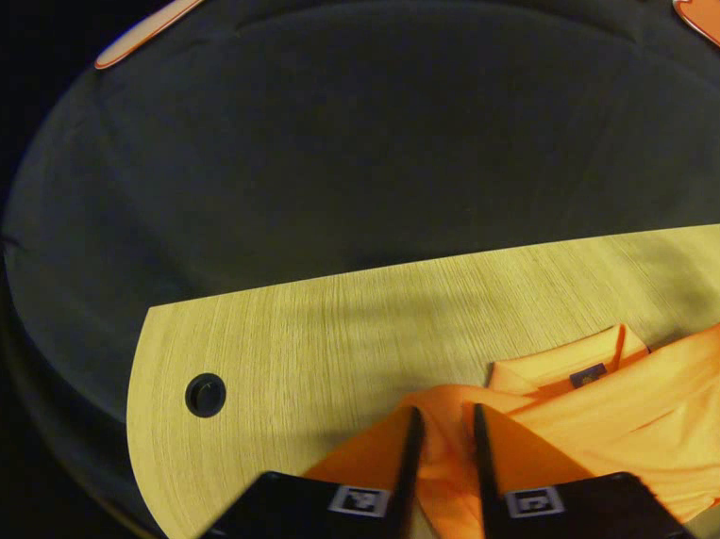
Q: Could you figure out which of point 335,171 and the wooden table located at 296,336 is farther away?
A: The wooden table located at 296,336
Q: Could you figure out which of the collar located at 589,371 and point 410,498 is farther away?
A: The collar located at 589,371
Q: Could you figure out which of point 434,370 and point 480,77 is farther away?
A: Point 434,370
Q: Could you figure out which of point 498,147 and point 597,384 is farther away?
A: Point 498,147
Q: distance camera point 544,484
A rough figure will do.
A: 6 cm
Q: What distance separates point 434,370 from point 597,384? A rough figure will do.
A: 14 cm
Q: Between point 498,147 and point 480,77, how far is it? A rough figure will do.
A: 8 cm
